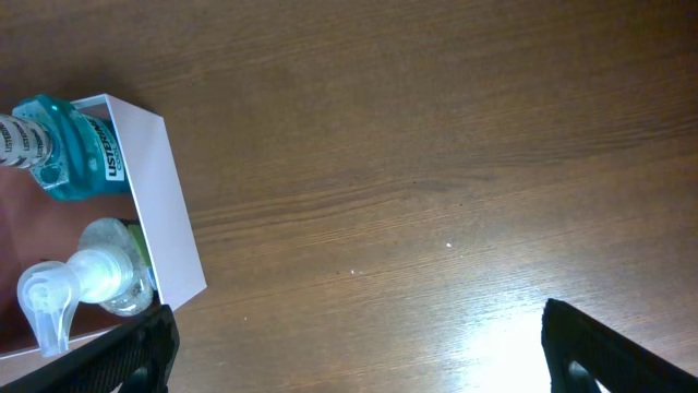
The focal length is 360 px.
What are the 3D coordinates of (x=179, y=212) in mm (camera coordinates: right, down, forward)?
(-171, 18, 363)

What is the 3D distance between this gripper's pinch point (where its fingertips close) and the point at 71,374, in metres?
0.058

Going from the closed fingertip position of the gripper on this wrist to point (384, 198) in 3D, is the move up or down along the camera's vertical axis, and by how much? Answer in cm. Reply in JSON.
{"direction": "up", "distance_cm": 3.2}

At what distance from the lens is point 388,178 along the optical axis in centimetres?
38.5

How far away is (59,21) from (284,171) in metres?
0.291

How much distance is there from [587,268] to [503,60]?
0.812 feet

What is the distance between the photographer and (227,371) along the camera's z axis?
15.19 inches

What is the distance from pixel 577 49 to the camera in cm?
38.6

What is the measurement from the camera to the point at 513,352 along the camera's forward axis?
0.390m

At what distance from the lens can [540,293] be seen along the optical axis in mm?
389

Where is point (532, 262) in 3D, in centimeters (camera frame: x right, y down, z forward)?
(20.6, 7.4, 38.9)

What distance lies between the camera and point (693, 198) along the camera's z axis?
39.0 cm

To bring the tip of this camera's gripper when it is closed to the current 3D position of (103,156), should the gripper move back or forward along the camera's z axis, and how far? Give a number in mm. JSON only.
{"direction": "forward", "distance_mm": 182}

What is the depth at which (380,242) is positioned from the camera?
386mm

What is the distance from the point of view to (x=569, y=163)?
387 millimetres

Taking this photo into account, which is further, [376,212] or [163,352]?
[376,212]

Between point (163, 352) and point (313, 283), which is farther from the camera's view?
point (313, 283)

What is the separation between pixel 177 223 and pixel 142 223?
6.3 centimetres

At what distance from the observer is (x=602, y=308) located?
391mm

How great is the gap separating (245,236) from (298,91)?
167 millimetres

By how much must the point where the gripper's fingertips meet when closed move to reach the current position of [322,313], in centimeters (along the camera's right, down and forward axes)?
(-2.6, 9.4, 29.1)

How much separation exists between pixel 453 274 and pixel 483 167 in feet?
0.399

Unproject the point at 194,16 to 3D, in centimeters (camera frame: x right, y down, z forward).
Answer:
(-16.3, -19.3, 38.0)

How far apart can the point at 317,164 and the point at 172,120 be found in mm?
164
